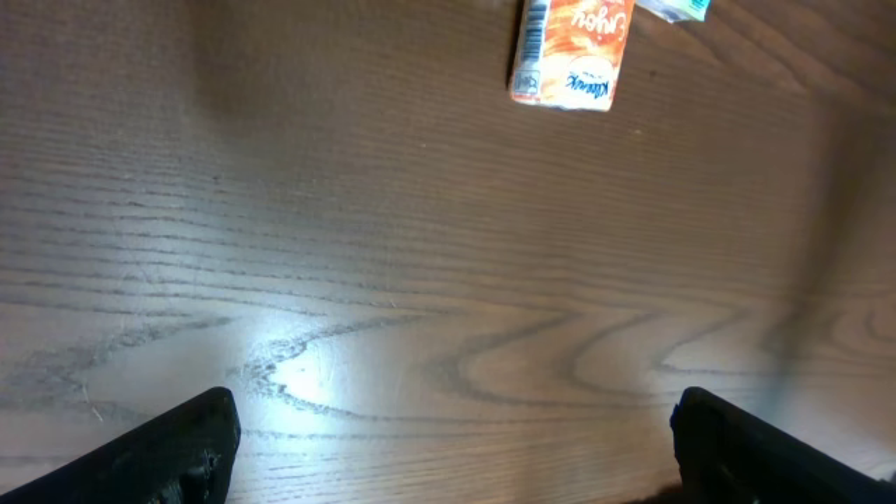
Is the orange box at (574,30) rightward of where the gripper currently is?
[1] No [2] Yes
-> [2] Yes
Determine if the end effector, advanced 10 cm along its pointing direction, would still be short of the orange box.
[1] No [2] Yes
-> [2] Yes
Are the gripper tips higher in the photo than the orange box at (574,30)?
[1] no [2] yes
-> [1] no
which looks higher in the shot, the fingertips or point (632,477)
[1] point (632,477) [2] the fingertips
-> [2] the fingertips
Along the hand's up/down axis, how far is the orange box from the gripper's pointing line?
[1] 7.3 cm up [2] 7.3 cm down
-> [1] 7.3 cm up
